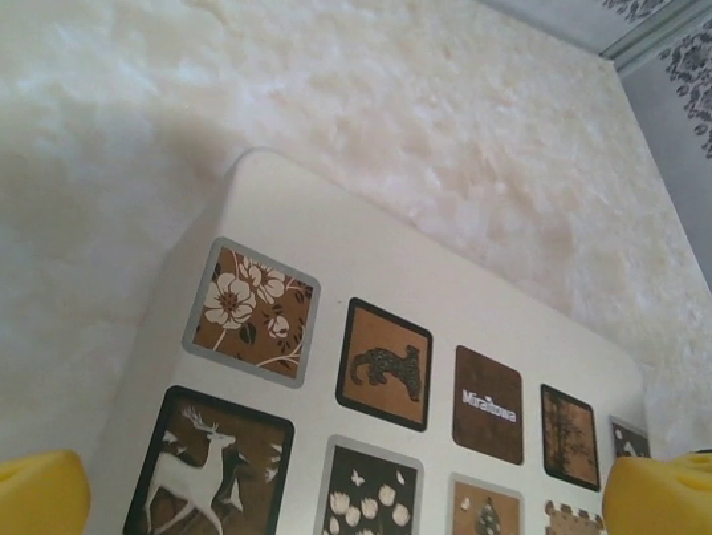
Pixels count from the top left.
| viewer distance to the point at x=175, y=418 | 13.1 cm. |
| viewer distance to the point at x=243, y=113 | 29.8 cm. |
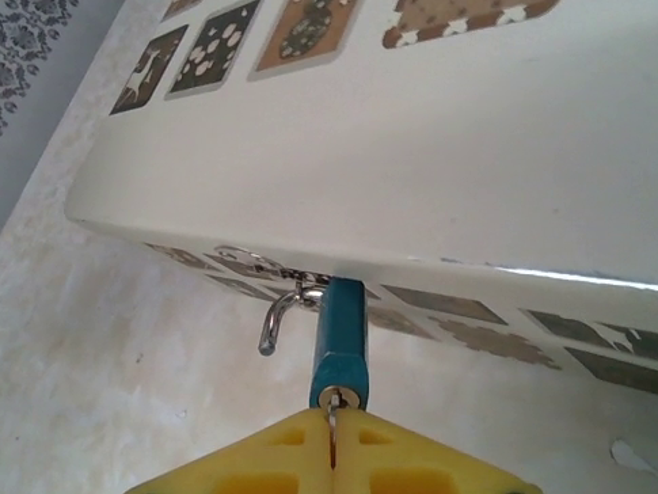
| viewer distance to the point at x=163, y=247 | 17.3 cm. |
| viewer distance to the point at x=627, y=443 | 12.8 cm. |
